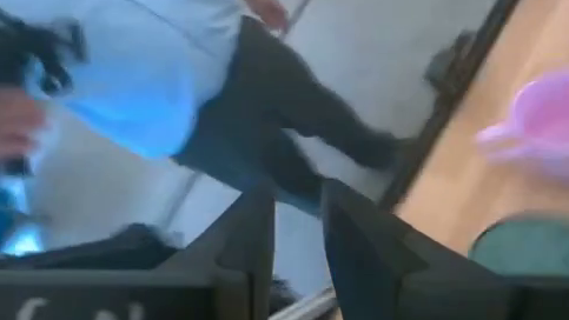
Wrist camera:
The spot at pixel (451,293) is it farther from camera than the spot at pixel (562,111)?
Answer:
No
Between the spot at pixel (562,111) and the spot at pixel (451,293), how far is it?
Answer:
They're about 42.2 cm apart.
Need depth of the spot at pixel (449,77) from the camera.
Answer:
Estimated at 51.1 cm.
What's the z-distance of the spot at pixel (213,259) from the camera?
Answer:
Roughly 6.2 cm.
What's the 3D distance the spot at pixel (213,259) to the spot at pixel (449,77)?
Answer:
That's roughly 51.9 cm.
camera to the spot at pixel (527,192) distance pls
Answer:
That's 43.4 cm.
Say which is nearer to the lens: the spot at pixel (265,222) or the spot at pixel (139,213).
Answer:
That would be the spot at pixel (265,222).
